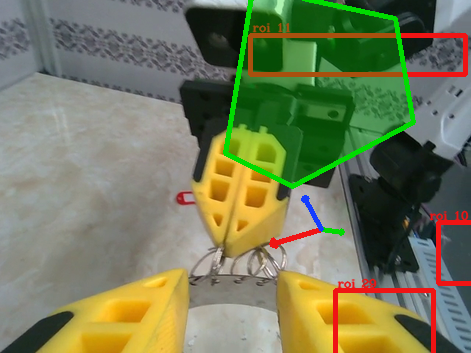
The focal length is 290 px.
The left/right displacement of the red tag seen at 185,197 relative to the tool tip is 70 millimetres left.
